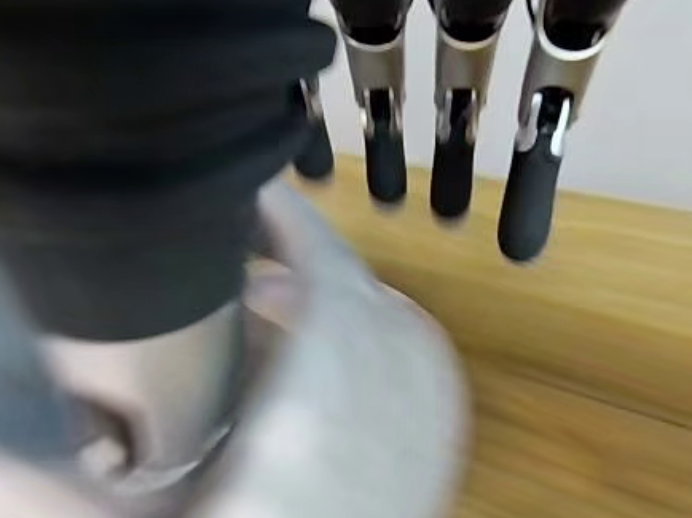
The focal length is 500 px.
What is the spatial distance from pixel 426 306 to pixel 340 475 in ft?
0.248

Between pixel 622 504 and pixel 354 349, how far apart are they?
7.3 centimetres

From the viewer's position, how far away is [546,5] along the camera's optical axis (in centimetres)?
8.2

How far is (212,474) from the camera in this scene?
8.4 centimetres

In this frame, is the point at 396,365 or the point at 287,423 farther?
the point at 396,365

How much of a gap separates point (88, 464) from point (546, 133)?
115 millimetres

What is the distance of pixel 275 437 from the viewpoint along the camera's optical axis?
0.087m

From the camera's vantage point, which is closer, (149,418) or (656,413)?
(149,418)

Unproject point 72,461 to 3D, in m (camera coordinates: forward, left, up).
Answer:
(0.088, 0.047, -0.035)

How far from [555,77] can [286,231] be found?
7.1 centimetres

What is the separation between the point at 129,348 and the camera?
70 millimetres

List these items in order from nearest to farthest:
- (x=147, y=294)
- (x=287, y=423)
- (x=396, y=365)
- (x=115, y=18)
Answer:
(x=115, y=18)
(x=147, y=294)
(x=287, y=423)
(x=396, y=365)

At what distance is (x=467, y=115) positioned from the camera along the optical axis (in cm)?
13.4

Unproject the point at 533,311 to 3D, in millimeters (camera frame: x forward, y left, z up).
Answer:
(150, -56, -16)

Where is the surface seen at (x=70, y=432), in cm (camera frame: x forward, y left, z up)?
(9.2, 5.0, -3.1)

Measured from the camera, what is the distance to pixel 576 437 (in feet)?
0.427

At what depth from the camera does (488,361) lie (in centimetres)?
15.0

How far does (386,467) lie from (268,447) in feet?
0.099

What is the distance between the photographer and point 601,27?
90 millimetres

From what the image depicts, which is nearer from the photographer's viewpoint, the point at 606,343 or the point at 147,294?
the point at 147,294

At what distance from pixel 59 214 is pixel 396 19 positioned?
8.3 centimetres

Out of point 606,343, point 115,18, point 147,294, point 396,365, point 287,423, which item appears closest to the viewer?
point 115,18

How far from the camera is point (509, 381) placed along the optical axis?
0.145m
